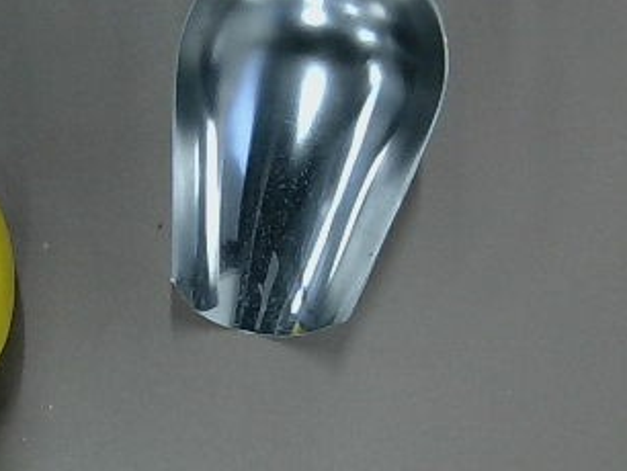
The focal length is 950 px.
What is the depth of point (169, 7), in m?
0.38
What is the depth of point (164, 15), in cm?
37.9
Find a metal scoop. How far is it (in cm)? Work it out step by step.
Position in the image: (312, 62)
Edges: (179, 67), (443, 82)
Span in pixels = √((443 - 179)² + (82 - 67)²) = 264 px
Actual span ≈ 9.6 cm
Distance = focal length × actual span / span in pixels = 950 × 9.6 / 264 = 34.5 cm
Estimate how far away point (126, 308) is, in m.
0.38
